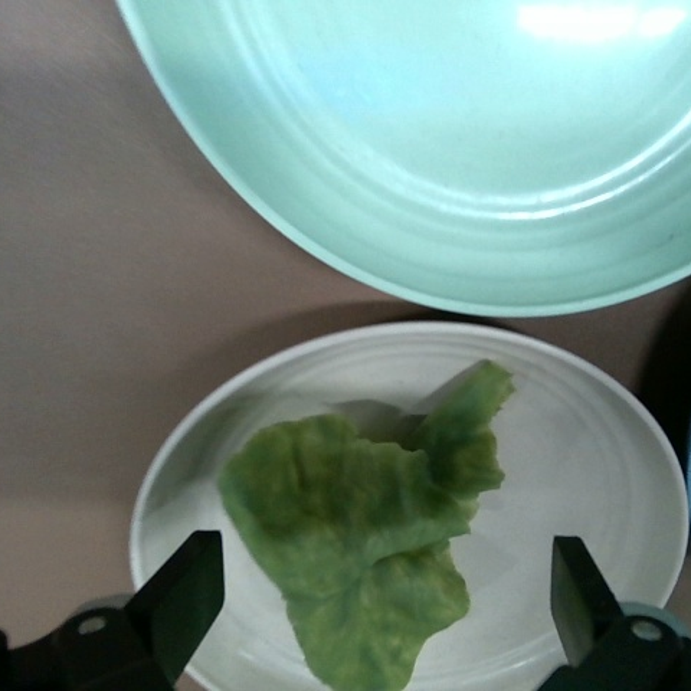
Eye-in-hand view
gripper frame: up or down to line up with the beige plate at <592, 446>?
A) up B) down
A

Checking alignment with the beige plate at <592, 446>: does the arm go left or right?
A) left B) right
B

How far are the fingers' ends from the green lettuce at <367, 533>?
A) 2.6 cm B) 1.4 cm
B

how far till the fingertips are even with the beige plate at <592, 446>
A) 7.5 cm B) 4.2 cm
B

